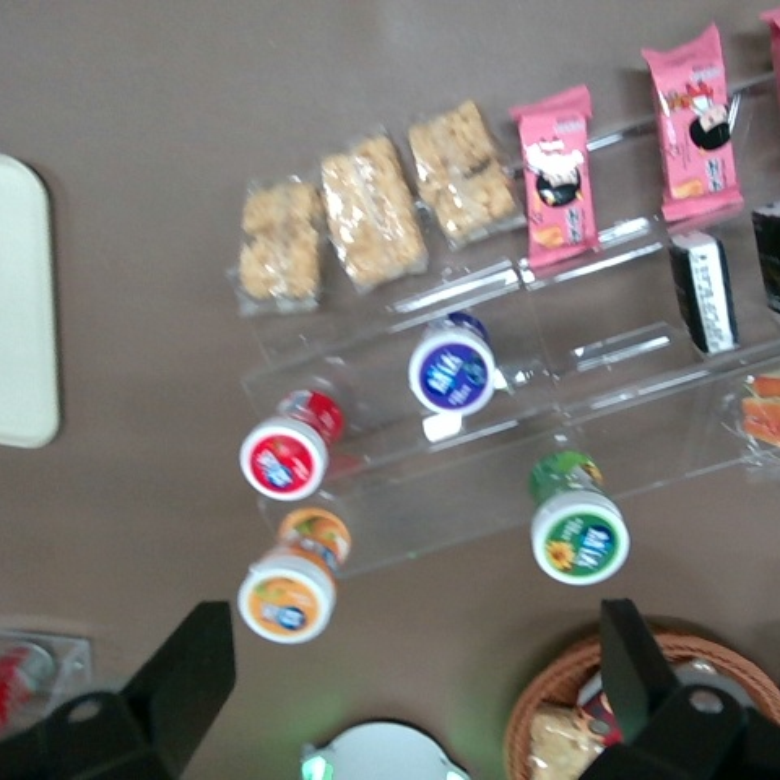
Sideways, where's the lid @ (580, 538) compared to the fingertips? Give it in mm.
right: 77 millimetres
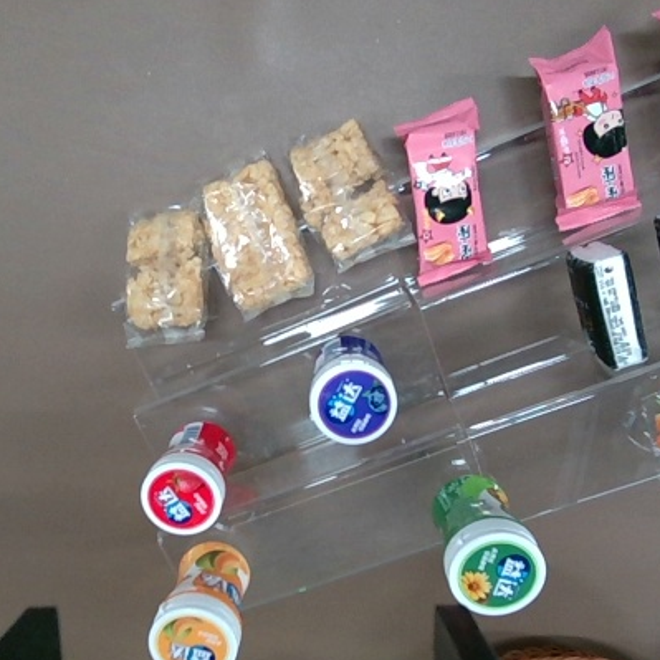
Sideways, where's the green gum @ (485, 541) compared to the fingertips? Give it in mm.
right: 115 millimetres
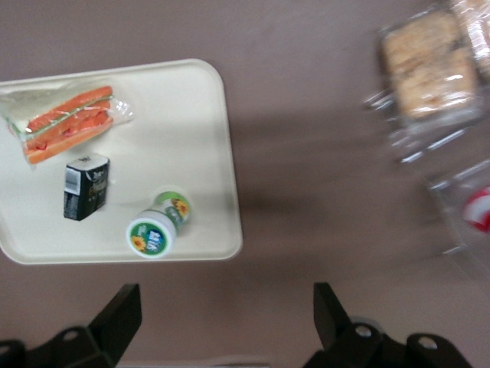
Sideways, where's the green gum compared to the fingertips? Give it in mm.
left: 91 millimetres
